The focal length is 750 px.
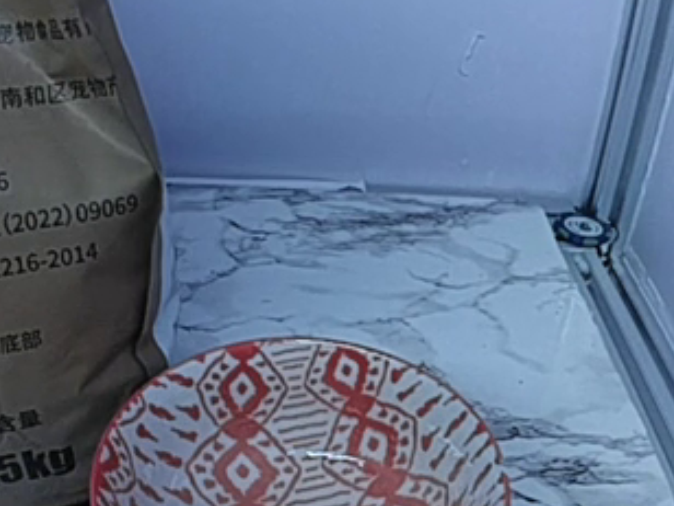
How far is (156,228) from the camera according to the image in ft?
0.688

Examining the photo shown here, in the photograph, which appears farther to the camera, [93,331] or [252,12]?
[252,12]

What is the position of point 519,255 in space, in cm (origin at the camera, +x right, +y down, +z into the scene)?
(10.3, 0.2, 41.8)

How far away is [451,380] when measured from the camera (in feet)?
1.069

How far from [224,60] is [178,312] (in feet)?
0.595

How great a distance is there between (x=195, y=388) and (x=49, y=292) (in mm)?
68

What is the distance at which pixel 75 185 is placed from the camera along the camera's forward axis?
190 millimetres

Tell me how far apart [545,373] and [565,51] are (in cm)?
23.0

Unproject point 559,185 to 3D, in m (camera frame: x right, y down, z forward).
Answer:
(0.152, -0.046, 0.500)

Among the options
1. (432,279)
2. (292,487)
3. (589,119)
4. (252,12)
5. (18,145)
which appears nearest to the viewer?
(18,145)

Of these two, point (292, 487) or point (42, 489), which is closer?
point (42, 489)

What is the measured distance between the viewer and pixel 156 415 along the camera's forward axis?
0.763 ft

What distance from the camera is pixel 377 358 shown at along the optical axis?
252 mm

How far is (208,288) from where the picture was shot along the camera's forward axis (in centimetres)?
37.5

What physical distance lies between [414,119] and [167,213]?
0.170 m

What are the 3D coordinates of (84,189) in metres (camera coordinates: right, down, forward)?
(-0.067, -0.016, 0.191)

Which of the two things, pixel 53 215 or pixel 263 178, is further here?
pixel 263 178

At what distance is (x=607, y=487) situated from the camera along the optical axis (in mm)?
273

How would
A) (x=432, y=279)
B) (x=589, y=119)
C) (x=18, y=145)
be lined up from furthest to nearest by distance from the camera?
1. (x=589, y=119)
2. (x=432, y=279)
3. (x=18, y=145)

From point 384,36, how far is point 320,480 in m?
0.292

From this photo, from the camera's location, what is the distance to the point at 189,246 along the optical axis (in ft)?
1.331

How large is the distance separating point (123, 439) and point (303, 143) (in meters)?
0.305

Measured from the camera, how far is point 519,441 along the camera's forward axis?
295 millimetres
